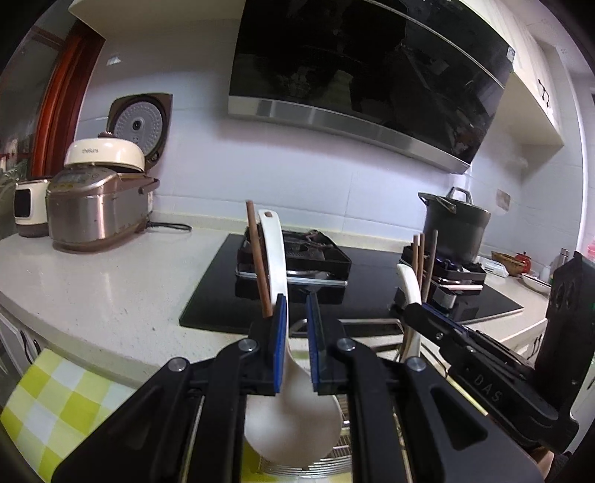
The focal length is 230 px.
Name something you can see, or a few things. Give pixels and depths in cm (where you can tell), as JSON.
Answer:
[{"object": "yellow checked cloth", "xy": [56, 405]}, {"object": "wire utensil holder", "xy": [335, 451]}, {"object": "black cooktop", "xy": [372, 286], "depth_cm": 44.4}, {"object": "rice cooker", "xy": [97, 208]}, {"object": "white spoon", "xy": [277, 275], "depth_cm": 15.0}, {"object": "black range hood", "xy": [364, 67], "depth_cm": 47.5}]

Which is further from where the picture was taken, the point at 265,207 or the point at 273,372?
the point at 265,207

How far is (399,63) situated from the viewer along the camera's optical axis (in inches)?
17.91

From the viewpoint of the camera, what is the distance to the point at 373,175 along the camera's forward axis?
76.2cm

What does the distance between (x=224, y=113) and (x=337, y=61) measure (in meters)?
0.388

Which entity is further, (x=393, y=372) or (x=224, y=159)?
(x=224, y=159)

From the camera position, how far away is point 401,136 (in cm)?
62.6

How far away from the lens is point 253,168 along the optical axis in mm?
702

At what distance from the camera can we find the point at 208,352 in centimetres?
21.2

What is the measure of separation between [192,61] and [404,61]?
69.1cm

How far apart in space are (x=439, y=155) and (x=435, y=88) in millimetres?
252

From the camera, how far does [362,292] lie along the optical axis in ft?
1.349

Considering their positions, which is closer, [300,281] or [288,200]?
[300,281]

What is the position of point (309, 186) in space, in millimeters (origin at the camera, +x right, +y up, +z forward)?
(42, 193, 745)

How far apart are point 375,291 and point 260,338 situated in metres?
0.376

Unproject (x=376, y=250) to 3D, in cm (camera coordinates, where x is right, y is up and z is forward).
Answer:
(26.8, -2.2, 74.3)

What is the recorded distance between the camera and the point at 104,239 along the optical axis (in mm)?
373

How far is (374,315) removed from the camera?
334mm
